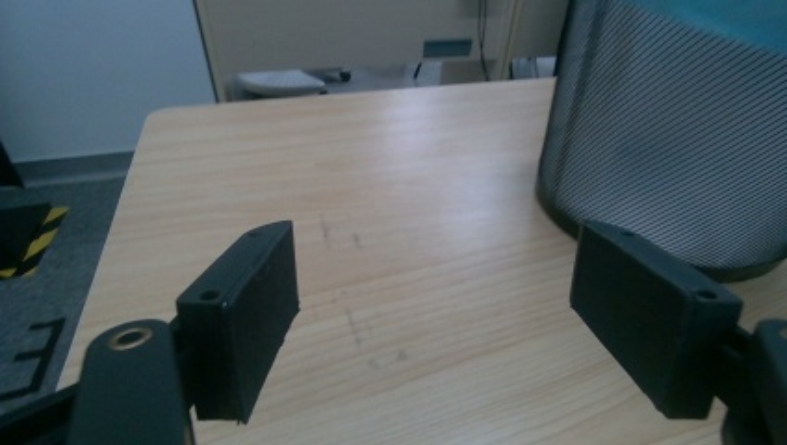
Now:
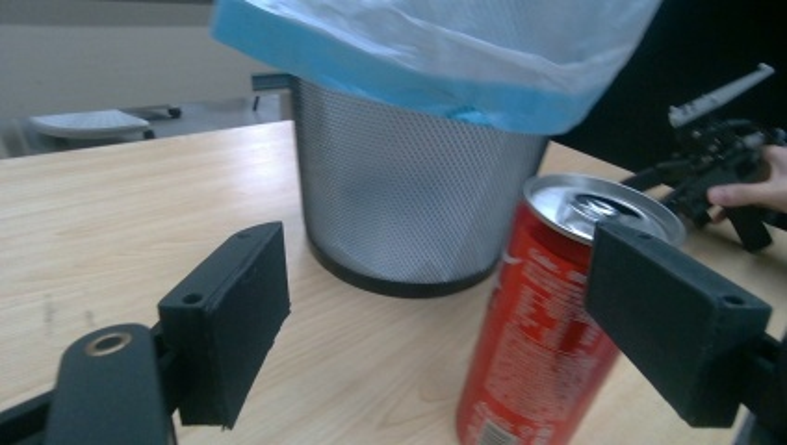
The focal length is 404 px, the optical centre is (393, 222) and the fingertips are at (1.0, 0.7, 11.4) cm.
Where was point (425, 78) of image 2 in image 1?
out of view
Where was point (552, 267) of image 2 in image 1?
out of view
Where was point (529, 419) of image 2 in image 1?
out of view
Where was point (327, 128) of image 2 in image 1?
[626, 70]
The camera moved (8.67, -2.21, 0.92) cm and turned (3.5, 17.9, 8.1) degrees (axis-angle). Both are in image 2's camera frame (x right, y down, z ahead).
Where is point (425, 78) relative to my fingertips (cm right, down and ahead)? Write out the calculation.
In image 1: out of view, so can't triangulate
Depth by eye ≈ 20.6 cm
Right of the camera = (x - centre x) * depth / focal length = (425 - 393) * 20.6 / 404 = 1.6 cm
Down from the camera = (y - centre y) * depth / focal length = (78 - 222) * 20.6 / 404 = -7.3 cm
Offset = (right, down, depth) - fingertips = (1.6, -7.3, 20.6) - (1.0, 0.7, 11.4) = (0.6, -8.0, 9.2) cm
If I closed now, would that point be between the fingertips? no
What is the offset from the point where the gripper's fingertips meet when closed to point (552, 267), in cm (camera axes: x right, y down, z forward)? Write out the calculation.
In image 1: out of view, so can't triangulate
Depth by eye ≈ 12.9 cm
Right of the camera = (x - centre x) * depth / focal length = (552 - 393) * 12.9 / 404 = 5.1 cm
Down from the camera = (y - centre y) * depth / focal length = (267 - 222) * 12.9 / 404 = 1.4 cm
Offset = (right, down, depth) - fingertips = (5.1, 1.4, 12.9) - (1.0, 0.7, 11.4) = (4.1, 0.7, 1.5) cm
If I closed now, would that point be between the fingertips? maybe
